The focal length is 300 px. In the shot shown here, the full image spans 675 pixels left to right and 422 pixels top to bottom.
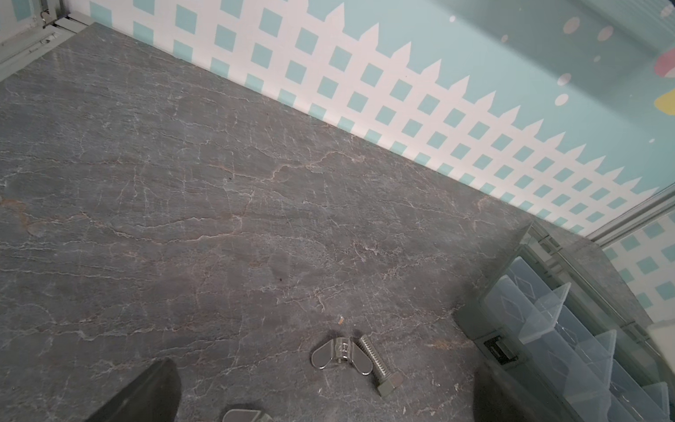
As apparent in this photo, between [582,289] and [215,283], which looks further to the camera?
[582,289]

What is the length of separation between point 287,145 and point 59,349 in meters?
0.325

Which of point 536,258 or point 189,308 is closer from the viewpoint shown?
point 189,308

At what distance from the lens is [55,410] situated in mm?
176

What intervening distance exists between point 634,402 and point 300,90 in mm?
610

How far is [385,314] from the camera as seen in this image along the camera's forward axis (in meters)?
0.337

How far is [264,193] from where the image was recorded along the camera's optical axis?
36.1 cm

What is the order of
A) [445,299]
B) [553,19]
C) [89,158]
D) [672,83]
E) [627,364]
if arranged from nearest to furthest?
[89,158]
[445,299]
[627,364]
[553,19]
[672,83]

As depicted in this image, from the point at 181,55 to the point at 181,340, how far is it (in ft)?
1.455

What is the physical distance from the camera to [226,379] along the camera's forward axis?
0.229m

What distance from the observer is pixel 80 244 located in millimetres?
235

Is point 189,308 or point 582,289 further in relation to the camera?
point 582,289

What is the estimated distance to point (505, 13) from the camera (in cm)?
46.3

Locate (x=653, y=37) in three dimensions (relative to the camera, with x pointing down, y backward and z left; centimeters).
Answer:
(-25.5, -49.3, -49.5)

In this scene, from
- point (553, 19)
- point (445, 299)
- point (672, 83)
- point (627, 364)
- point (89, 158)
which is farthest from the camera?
point (672, 83)

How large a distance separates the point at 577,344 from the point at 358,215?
1.060 feet

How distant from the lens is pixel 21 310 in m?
0.195

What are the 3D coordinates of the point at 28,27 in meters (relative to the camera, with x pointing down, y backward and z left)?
(-0.242, -0.397, 0.438)

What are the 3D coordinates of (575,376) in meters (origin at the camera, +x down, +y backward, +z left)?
(0.176, -0.353, -0.269)

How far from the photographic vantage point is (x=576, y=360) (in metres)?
0.350

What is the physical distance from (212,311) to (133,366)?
0.211ft

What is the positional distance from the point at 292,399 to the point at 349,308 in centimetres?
10.3

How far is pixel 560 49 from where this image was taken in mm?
501
